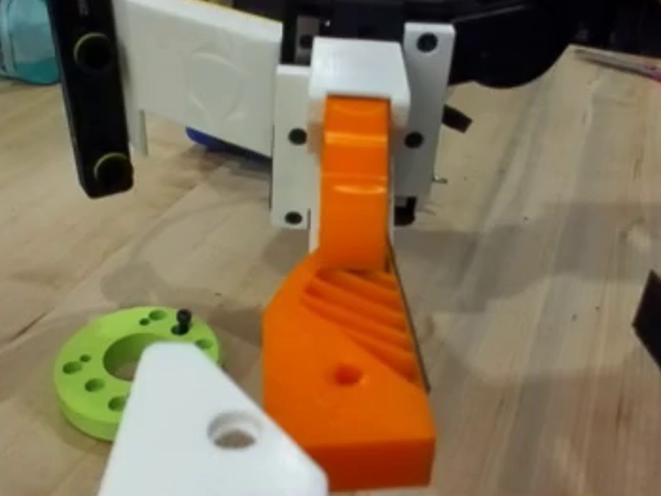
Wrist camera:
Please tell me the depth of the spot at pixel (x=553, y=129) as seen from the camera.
Looks like 27.0 inches.
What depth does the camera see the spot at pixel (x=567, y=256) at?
Depth: 19.8 inches.
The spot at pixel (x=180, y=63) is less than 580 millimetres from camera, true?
yes
